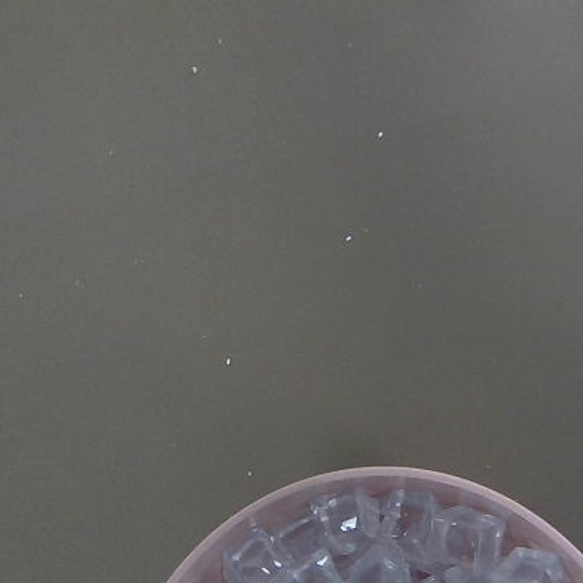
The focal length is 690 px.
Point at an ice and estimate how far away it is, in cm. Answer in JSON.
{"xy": [467, 537], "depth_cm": 27.8}
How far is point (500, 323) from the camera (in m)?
0.373
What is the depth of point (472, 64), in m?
0.405
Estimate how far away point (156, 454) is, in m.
0.366
